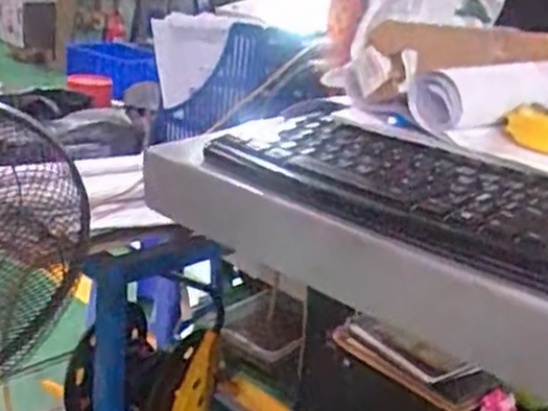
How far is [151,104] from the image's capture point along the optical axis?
1481mm

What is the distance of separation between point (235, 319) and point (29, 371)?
70.5 centimetres

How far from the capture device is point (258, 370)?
2.395 metres

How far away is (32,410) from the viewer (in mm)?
1941

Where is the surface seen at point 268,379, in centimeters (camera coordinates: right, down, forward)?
(-1.7, 55.1, 241.3)

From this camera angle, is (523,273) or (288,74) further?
(288,74)

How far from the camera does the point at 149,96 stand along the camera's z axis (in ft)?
4.770

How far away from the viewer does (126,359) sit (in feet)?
5.882

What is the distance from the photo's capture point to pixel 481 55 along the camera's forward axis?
71.7cm

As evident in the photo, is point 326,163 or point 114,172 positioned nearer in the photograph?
point 326,163

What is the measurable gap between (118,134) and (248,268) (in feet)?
4.493

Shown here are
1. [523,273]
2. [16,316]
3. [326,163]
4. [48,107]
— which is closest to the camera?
[523,273]

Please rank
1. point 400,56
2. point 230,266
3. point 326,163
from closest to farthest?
point 326,163
point 400,56
point 230,266

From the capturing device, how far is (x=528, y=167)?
593 mm

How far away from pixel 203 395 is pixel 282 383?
0.718 m

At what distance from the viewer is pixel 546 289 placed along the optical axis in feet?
1.425

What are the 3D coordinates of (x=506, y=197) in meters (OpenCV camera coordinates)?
(0.156, -0.005, 0.517)

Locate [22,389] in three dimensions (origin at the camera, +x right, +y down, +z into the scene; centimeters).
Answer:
(-64.3, 47.1, 192.7)

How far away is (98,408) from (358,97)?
1329mm

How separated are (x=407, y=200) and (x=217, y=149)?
180mm

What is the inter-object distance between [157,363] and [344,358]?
2.925 feet

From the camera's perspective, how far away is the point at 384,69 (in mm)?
635

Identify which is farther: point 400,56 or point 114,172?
point 114,172
